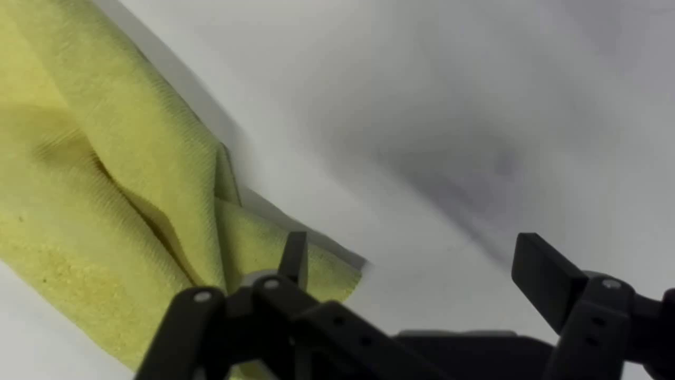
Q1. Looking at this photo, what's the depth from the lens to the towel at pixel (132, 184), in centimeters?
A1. 18.2cm.

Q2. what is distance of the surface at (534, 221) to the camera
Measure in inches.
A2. 8.9in.

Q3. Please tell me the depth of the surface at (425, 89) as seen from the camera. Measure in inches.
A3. 8.1in.

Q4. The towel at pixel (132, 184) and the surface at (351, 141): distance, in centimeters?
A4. 11.1cm.

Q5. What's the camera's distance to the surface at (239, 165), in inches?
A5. 8.4in.

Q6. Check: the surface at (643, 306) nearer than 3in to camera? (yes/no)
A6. No.

